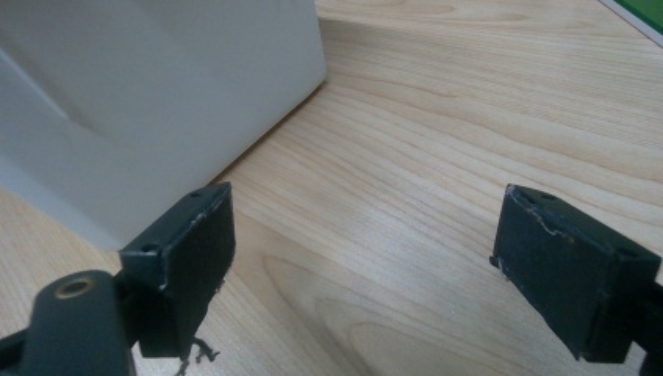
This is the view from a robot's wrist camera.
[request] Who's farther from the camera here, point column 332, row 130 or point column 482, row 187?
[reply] point column 332, row 130
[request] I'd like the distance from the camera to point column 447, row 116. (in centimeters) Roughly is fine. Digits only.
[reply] 17
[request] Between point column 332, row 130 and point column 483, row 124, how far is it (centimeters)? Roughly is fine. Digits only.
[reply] 8
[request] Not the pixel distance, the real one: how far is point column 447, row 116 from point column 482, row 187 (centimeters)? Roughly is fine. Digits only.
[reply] 5
